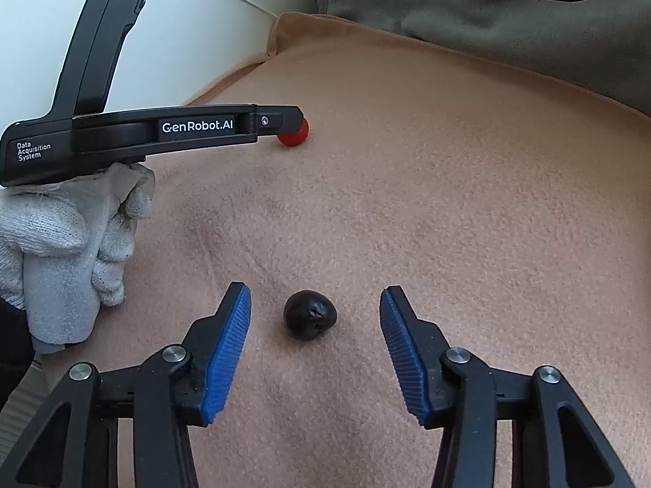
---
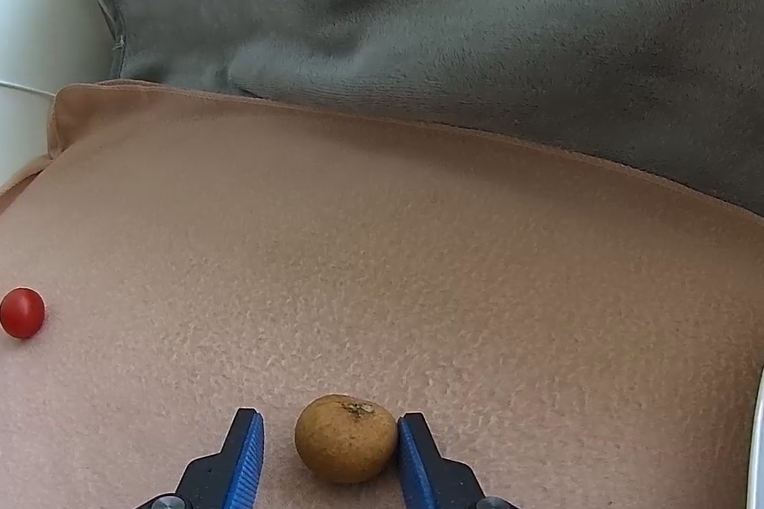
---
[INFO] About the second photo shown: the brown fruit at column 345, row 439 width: 0.027 metres.
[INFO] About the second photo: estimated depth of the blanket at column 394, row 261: 0.165 metres.
